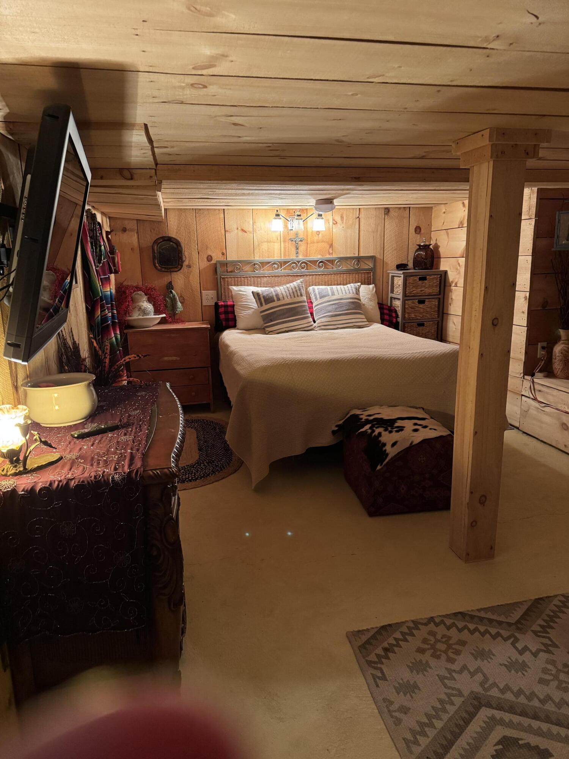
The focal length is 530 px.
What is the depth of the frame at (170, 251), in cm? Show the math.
Opposite edges: (167, 235), (167, 272)
Actual span ≈ 33.6 cm
Span in pixels = 272 - 235 = 37 px
Distance = focal length × actual span / span in pixels = 530 × 33.6 / 37 = 481.3 cm
